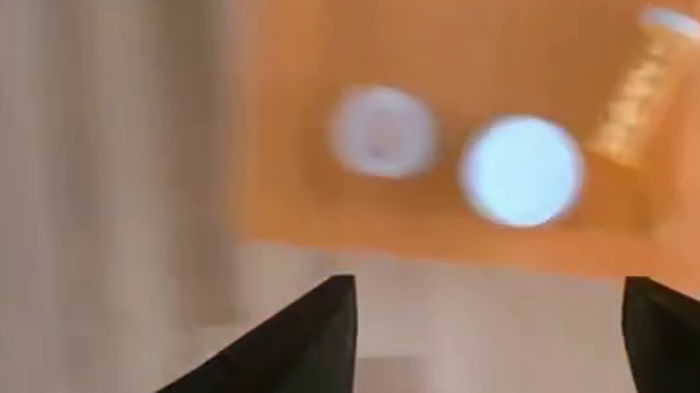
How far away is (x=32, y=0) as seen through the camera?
0.31 meters

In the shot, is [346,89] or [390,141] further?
[346,89]

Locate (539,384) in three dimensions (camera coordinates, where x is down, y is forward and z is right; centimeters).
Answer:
(8.4, 25.9, 8.5)

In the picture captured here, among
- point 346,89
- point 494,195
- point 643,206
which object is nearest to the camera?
point 494,195

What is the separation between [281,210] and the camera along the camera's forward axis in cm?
28.6

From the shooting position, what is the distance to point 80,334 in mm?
311

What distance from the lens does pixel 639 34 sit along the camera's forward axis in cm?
24.5

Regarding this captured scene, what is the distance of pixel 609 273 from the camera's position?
251mm

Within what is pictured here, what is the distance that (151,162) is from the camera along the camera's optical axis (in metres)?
0.30

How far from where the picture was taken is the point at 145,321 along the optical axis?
0.30 m

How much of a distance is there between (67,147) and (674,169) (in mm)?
282

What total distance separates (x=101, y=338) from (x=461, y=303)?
174mm

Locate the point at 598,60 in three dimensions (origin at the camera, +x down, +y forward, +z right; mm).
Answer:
(-60, 249, 108)

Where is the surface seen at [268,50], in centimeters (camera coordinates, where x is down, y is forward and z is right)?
(-6.7, 28.5, -3.6)

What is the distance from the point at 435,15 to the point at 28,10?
197mm

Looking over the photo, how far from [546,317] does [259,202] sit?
14.1cm

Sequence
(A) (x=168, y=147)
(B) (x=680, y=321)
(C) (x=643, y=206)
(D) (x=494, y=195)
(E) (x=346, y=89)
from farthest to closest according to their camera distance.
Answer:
1. (A) (x=168, y=147)
2. (E) (x=346, y=89)
3. (C) (x=643, y=206)
4. (D) (x=494, y=195)
5. (B) (x=680, y=321)

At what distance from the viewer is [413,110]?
20.7 centimetres

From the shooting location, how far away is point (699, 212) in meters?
0.24

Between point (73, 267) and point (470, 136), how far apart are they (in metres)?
0.20

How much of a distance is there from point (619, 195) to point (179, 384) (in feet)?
0.74

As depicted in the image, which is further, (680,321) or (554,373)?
(554,373)

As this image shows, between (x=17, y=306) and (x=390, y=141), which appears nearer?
(x=390, y=141)
